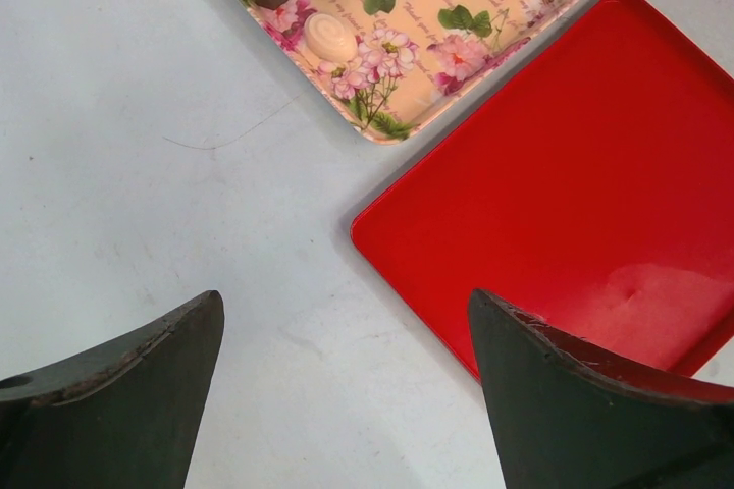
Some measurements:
The red lid should sit in the middle of the final image. Trimming is not allowed, only adding canvas: which side, left or right?

Right.

Suppose a robot drags the red lid a little to the left. Relative to the image, is that away from the centre or toward the centre?

Toward the centre.

